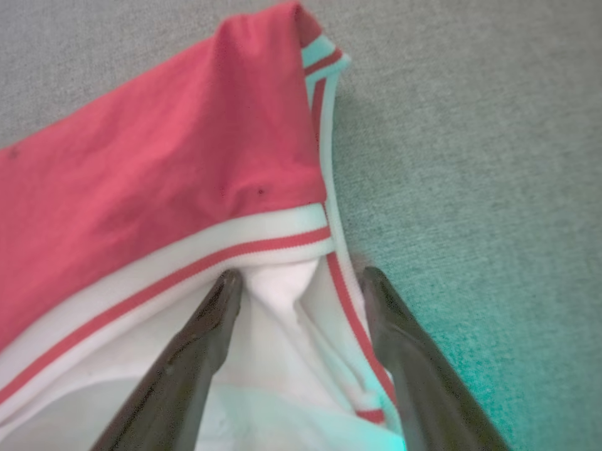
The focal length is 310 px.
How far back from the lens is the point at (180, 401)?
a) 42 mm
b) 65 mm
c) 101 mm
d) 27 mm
b) 65 mm
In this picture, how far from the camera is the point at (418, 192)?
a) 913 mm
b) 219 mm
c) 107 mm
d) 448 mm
c) 107 mm
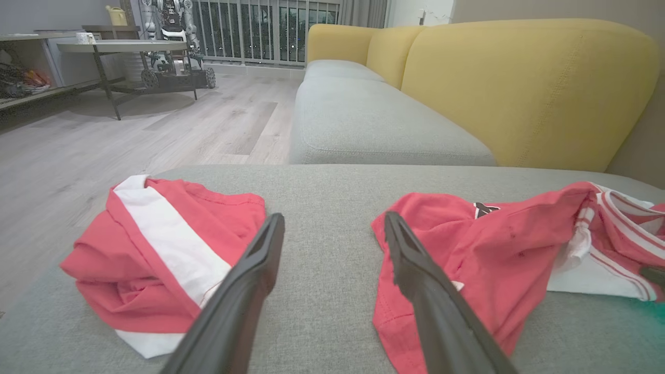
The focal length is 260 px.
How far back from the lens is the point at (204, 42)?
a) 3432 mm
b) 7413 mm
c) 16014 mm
a) 3432 mm
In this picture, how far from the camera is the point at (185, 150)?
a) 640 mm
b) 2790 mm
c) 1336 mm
c) 1336 mm
